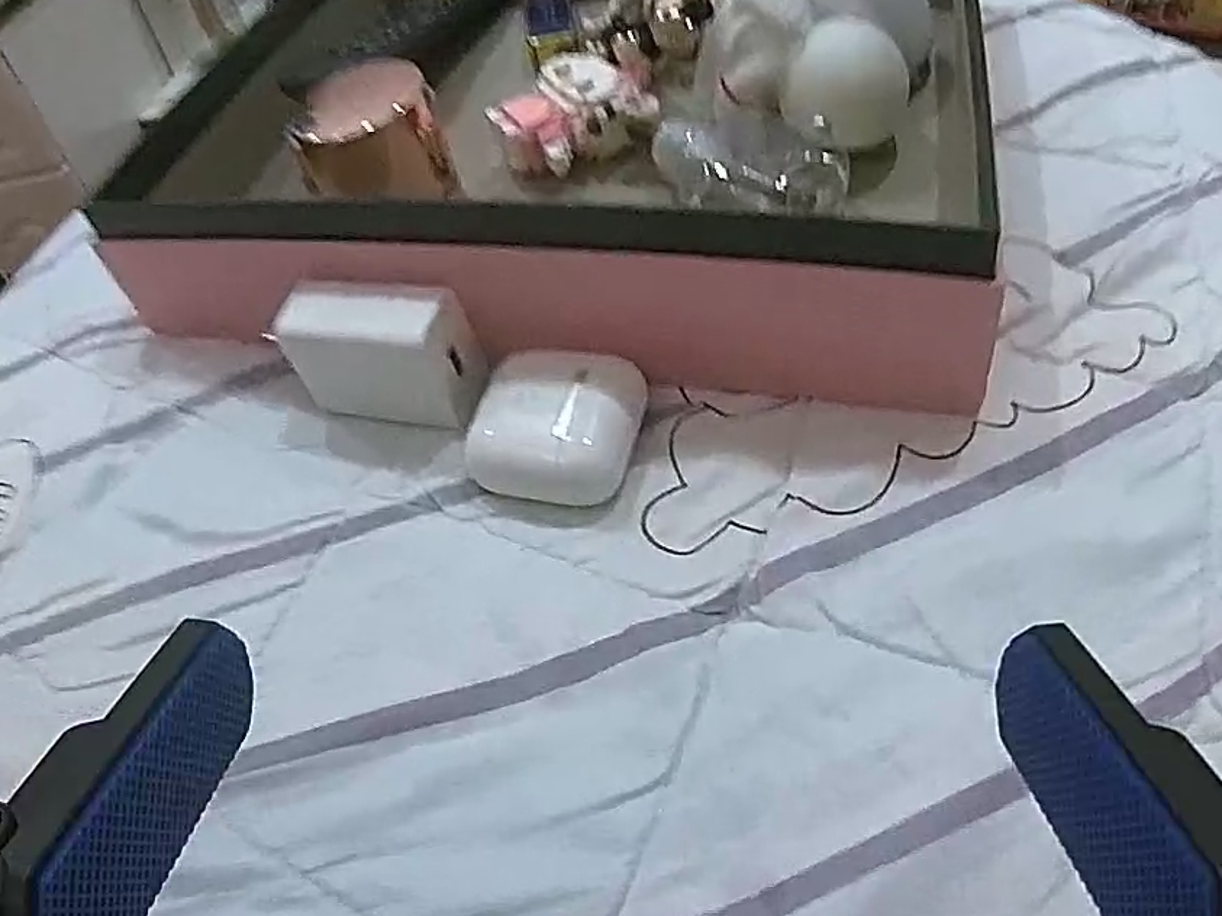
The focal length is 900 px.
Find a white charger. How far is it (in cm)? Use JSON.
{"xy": [373, 350], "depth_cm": 22.8}
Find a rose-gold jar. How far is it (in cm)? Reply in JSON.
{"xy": [364, 134], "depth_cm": 25.7}
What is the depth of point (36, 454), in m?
0.268
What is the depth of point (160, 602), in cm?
22.2
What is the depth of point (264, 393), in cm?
26.8
